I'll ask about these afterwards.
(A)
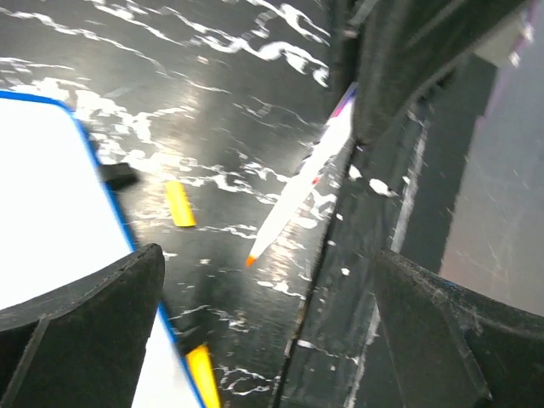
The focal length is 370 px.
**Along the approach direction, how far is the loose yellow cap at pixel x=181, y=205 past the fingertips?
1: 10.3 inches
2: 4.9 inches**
2: 4.9 inches

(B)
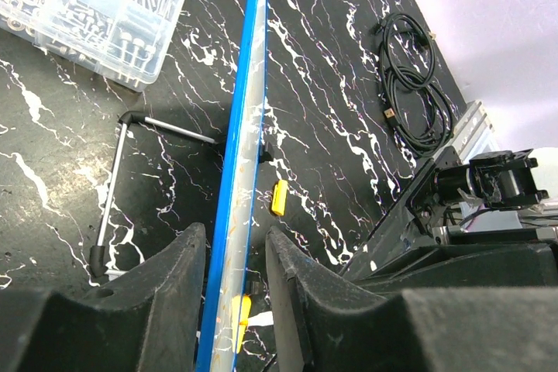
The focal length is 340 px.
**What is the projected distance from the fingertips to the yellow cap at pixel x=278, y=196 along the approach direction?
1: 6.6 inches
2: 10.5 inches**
1: 6.6 inches

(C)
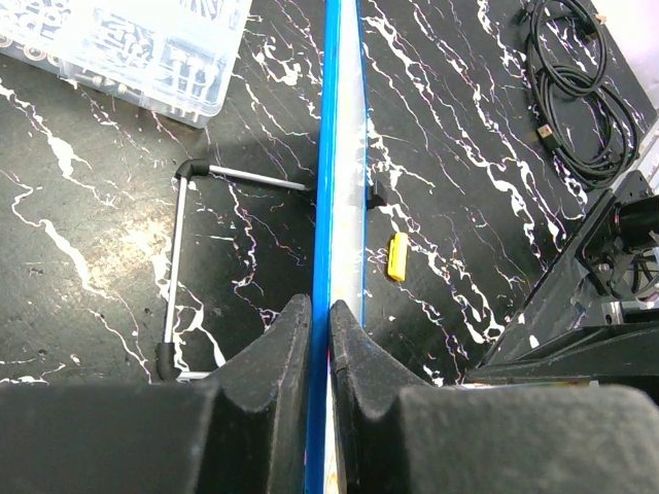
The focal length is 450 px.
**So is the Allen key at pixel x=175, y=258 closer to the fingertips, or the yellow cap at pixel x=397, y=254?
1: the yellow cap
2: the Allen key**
2: the Allen key

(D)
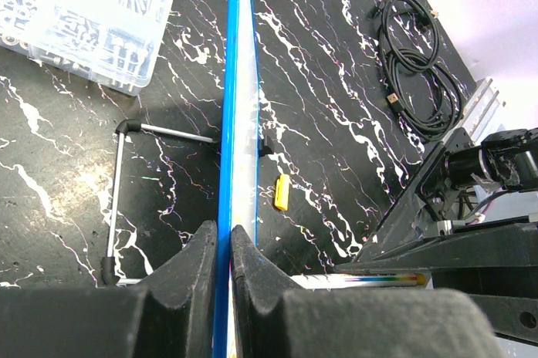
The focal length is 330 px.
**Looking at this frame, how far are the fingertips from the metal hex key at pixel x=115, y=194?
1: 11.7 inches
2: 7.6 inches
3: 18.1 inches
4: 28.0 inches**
2: 7.6 inches

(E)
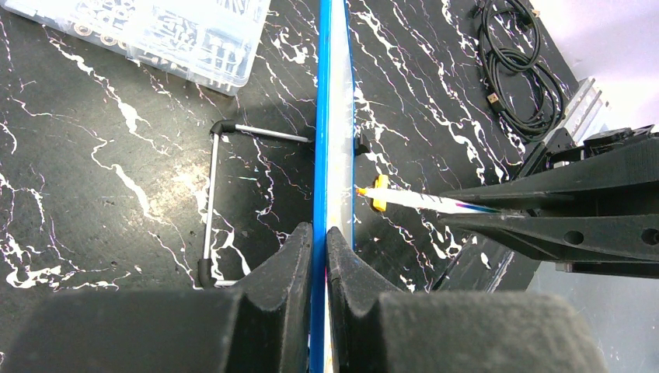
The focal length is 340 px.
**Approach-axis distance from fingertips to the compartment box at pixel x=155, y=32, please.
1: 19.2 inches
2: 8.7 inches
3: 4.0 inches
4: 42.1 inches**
2: 8.7 inches

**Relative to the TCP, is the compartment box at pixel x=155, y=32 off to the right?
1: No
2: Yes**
1: No

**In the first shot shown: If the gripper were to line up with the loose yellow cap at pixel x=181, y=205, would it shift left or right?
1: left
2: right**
1: left

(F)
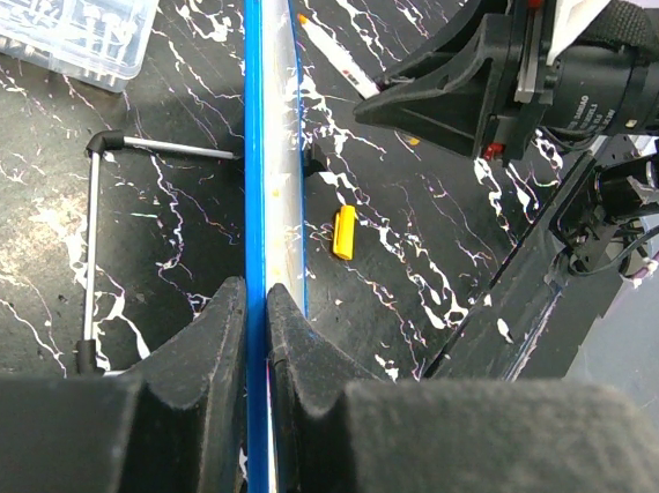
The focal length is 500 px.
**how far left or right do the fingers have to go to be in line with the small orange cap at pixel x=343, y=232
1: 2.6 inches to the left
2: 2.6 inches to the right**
2: 2.6 inches to the right

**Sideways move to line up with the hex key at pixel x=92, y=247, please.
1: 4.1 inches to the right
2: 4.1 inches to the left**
2: 4.1 inches to the left

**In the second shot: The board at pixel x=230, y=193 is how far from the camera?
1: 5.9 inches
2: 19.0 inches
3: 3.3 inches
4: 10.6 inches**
1: 5.9 inches

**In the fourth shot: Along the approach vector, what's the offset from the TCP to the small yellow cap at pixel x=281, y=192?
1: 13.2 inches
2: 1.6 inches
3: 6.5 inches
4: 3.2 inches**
3: 6.5 inches

